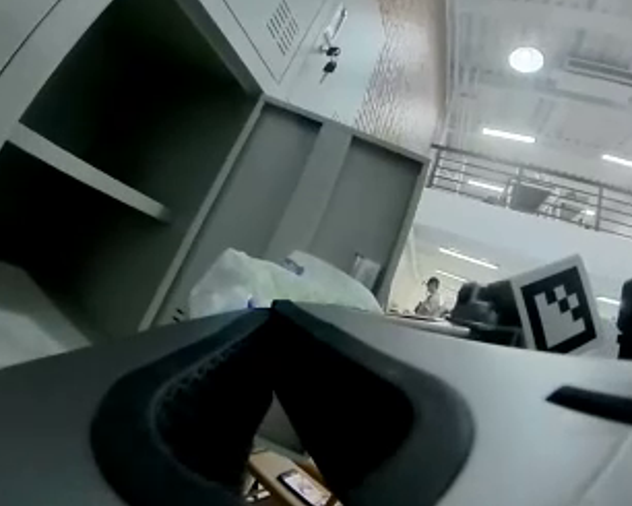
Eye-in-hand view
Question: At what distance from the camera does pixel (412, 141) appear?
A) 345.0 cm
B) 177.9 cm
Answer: A

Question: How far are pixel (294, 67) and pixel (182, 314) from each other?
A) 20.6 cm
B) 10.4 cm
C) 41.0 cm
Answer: C

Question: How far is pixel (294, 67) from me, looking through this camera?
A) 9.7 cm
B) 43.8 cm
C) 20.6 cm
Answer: B

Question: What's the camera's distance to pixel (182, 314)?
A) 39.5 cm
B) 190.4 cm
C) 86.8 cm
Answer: A

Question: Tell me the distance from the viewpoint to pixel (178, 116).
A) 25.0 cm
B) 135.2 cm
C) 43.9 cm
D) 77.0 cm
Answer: C

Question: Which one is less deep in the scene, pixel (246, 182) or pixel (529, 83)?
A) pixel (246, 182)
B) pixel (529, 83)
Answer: A

